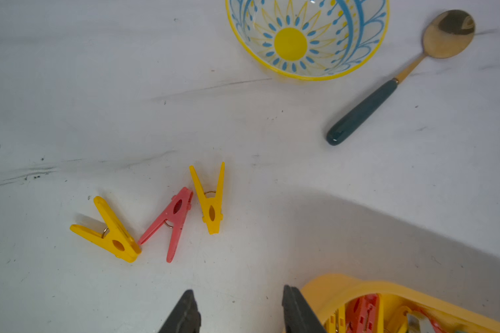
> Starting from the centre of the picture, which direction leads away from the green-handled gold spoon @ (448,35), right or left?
left
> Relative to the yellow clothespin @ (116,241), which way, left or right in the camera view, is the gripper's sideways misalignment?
right
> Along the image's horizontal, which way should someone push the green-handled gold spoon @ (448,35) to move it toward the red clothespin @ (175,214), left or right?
left
